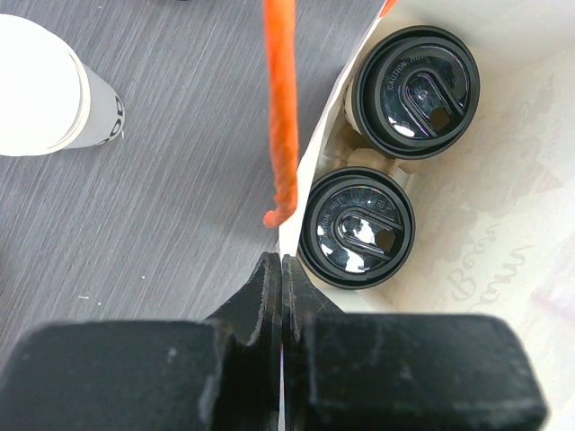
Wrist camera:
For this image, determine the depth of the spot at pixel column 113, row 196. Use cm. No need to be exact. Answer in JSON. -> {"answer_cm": 36}
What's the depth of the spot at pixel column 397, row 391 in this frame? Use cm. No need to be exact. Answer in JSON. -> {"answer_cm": 3}
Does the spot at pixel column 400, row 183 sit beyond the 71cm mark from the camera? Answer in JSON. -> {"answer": false}
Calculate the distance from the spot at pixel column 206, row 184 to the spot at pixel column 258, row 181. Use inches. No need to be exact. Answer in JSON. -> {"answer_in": 2}
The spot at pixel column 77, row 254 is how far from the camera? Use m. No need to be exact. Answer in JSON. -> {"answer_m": 0.37}
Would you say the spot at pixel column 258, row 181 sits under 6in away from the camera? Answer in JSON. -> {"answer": false}
